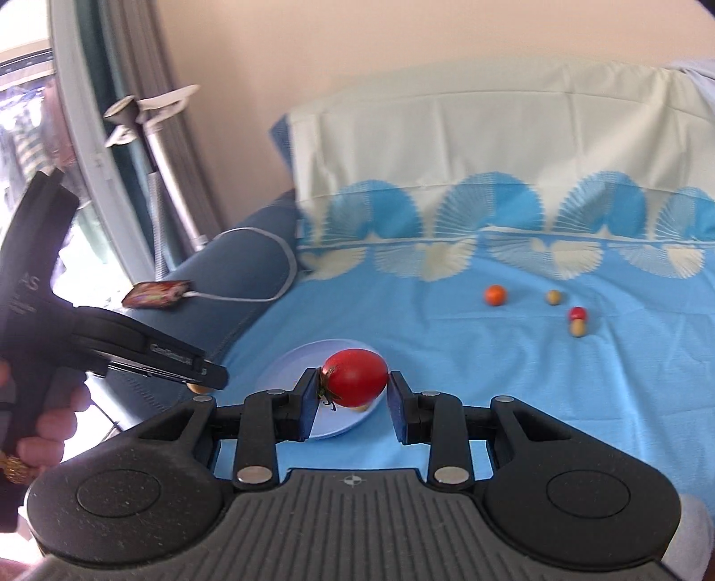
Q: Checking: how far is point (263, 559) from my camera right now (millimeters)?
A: about 37 millimetres
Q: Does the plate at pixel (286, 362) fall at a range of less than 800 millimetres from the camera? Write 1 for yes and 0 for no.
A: 1
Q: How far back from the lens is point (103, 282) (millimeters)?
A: about 2091 millimetres
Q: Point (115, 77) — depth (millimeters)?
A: about 734 millimetres
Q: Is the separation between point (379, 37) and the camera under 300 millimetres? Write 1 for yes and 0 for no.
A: 0
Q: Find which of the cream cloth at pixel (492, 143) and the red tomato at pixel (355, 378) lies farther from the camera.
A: the cream cloth
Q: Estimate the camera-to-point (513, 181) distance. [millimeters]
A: about 674 millimetres
